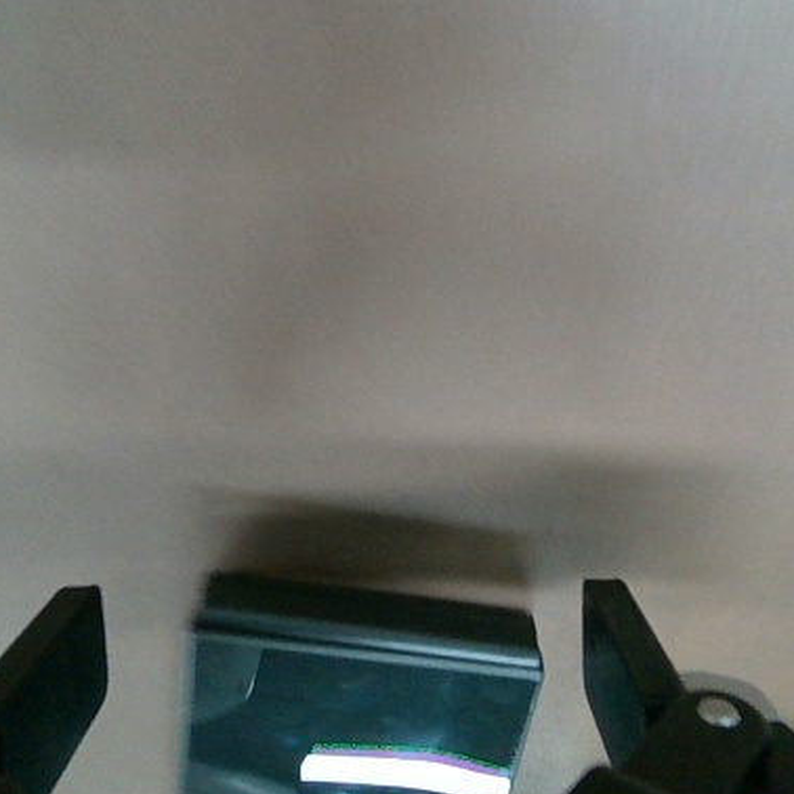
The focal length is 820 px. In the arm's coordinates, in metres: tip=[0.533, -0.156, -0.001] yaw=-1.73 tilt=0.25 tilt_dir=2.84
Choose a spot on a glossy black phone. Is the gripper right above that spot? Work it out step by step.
Glossy black phone: at (362, 698)
Going straight down, the gripper lands at: (344, 597)
Error right in the image ≈ 0.004 m
Error up in the image ≈ -0.010 m
Image right, in the arm's axes = (cos(yaw), sin(yaw)) = (cos(-1.73), sin(-1.73)) = (-0.159, -0.987)
Image up, in the arm's axes = (-sin(yaw), cos(yaw)) = (0.987, -0.159)
Move = error right · image right + error up · image up = 0.004 · (-0.159, -0.987) + (-0.010) · (0.987, -0.159) = (-0.011, -0.002) m
Target = tip + move = (0.533, -0.156) + (-0.011, -0.002) = (0.522, -0.158) m
Distance to move = √((-0.011)² + (-0.002)²) = 0.011 m
Lined up (within 0.02 m)? 0.011 < 0.02, so yes
